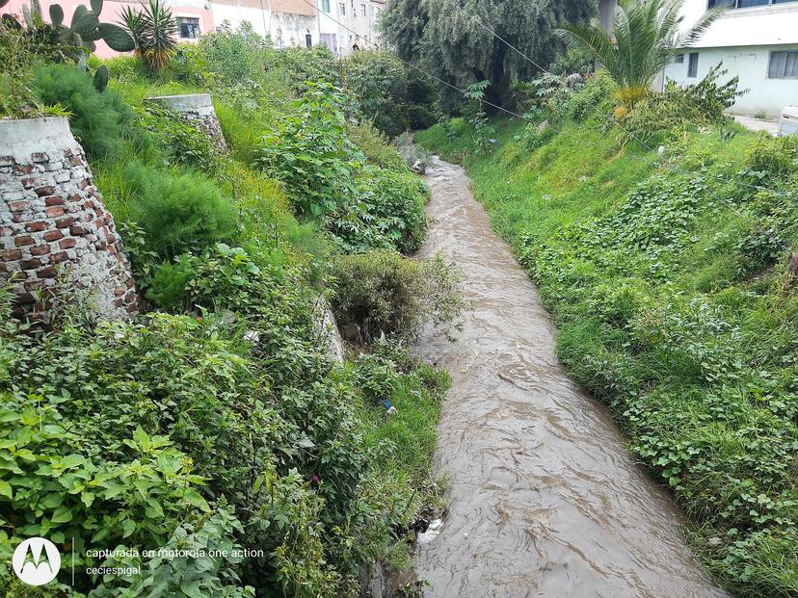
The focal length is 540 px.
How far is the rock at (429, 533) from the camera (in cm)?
477.3
